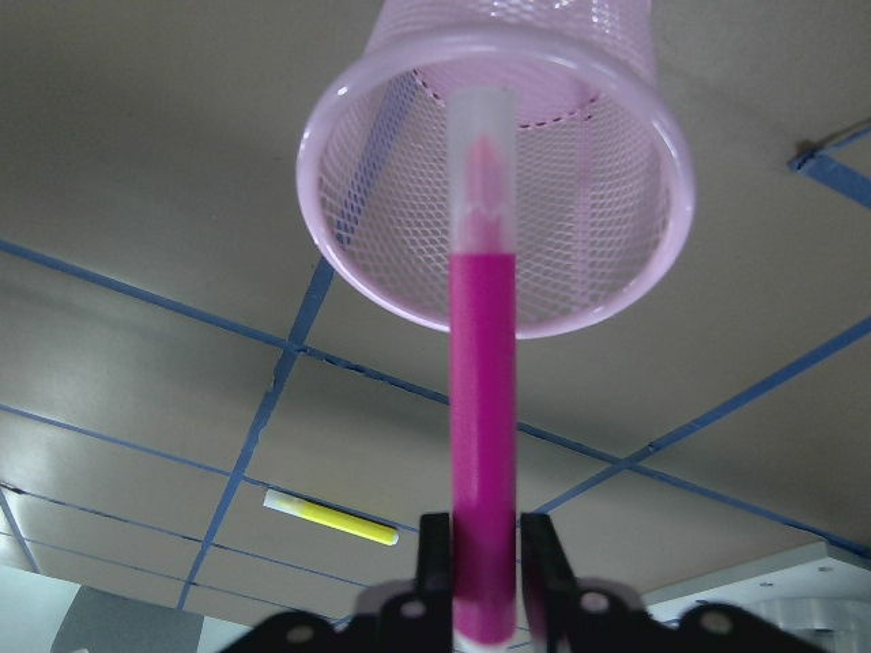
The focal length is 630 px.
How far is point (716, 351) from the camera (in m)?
0.33
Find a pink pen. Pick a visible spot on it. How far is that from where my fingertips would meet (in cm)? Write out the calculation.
Where the fingertips would meet: at (484, 554), depth: about 16.0 cm
Pink pen: at (479, 112), depth: about 13.1 cm
Forward = object depth - fingertip depth = 13.1 - 16.0 = -2.9 cm
Right of the fingertips: about -0.3 cm
Down from the fingertips: about -10.2 cm
Straight-line distance = sqrt(forward^2 + right^2 + down^2) = sqrt((-2.9)^2 + (-0.3)^2 + (-10.2)^2) = 10.6 cm
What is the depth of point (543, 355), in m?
0.35
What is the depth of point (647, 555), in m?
0.57
